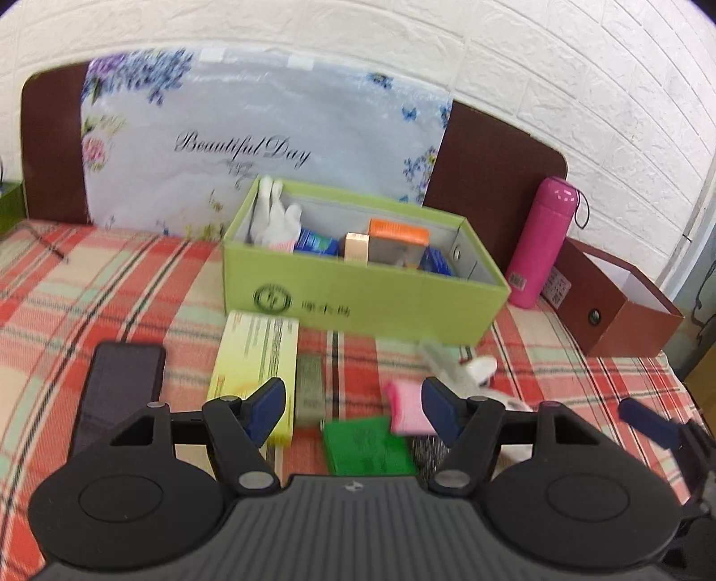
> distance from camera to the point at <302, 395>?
24.7cm.
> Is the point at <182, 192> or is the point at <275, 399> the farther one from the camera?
The point at <182, 192>.
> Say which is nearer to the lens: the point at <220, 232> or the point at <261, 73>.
The point at <261, 73>.
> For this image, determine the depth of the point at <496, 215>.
44.0cm.
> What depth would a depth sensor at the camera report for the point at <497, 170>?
39.9cm.
